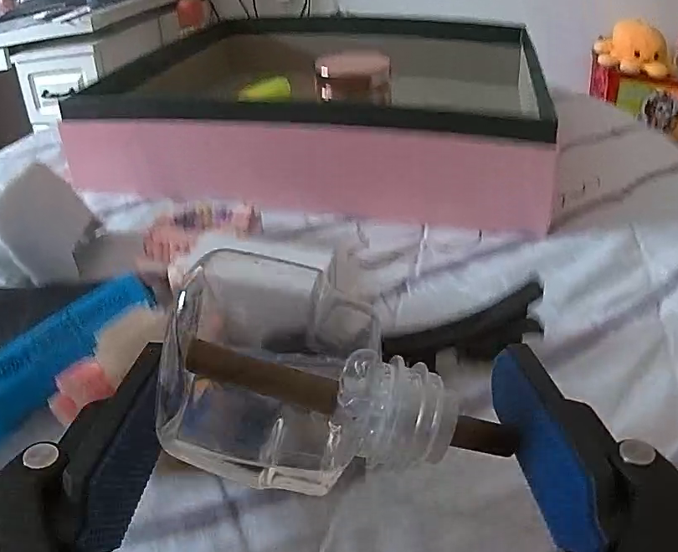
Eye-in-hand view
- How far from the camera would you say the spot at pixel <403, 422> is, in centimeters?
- 9.9 cm
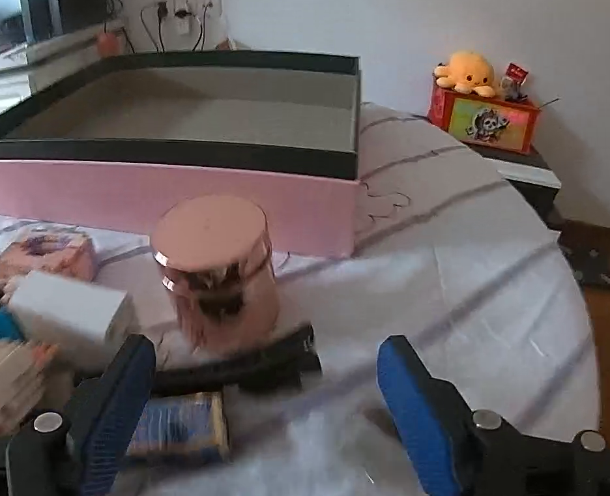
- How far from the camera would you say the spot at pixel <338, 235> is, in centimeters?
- 20.0 cm
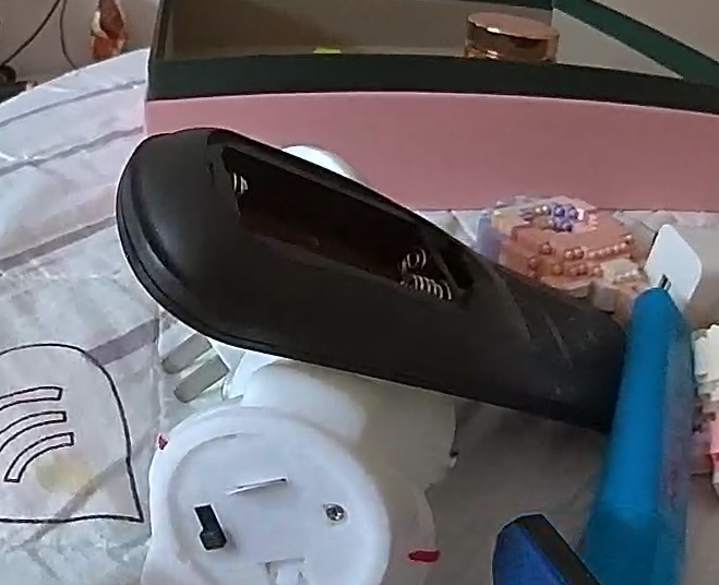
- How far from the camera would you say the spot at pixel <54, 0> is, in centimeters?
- 116.2 cm
